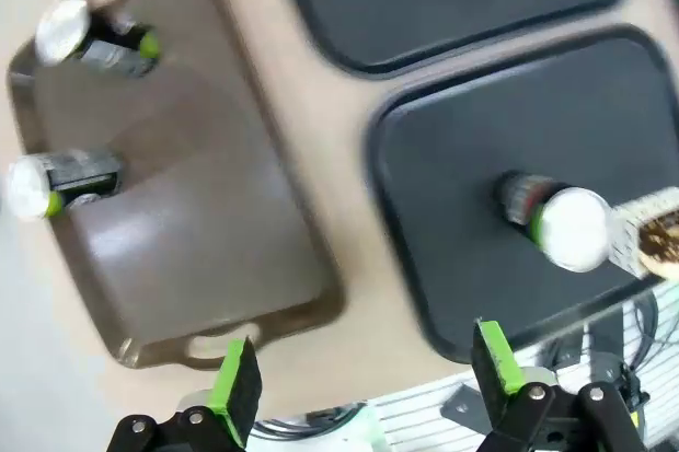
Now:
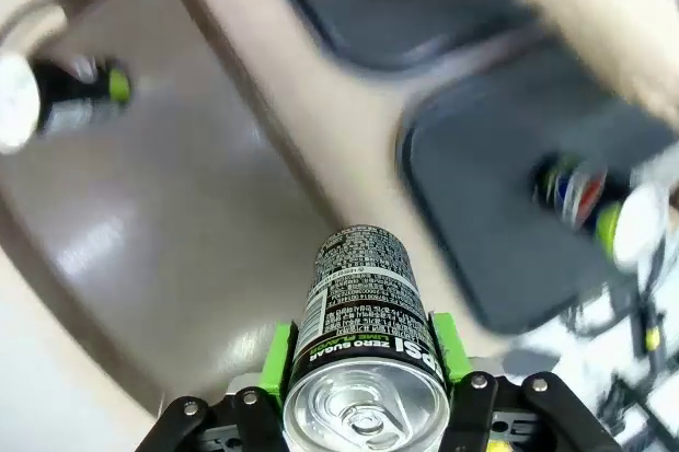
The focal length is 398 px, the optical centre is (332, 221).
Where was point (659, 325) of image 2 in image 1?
[640, 406]
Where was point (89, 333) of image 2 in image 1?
[78, 257]
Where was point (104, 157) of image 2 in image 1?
[130, 106]
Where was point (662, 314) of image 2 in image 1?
[643, 396]
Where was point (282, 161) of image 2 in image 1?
[268, 135]
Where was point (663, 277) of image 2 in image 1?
[650, 357]
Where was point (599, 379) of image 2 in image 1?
out of view
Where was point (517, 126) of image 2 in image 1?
[484, 141]
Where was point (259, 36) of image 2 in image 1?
[270, 31]
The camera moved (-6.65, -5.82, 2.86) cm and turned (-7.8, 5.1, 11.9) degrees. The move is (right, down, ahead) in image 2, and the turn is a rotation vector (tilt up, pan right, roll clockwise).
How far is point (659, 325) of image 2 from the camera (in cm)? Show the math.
In image 1: (640, 406)
Lens distortion: too large to triangulate
Estimated depth: about 54.7 cm
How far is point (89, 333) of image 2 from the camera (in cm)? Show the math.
In image 1: (78, 257)
Lens distortion: too large to triangulate
Estimated depth: about 32.9 cm
